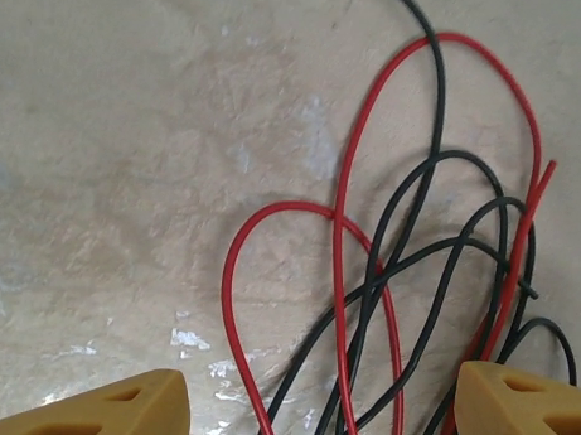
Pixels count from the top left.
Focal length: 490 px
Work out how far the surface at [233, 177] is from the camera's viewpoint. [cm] 16.5 cm
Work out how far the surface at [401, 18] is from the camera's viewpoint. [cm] 18.3 cm
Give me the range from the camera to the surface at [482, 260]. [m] 0.205 m
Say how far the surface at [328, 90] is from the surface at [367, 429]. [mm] 130 mm
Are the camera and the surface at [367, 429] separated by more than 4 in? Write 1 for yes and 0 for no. 1
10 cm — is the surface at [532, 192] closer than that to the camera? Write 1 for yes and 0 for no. 0
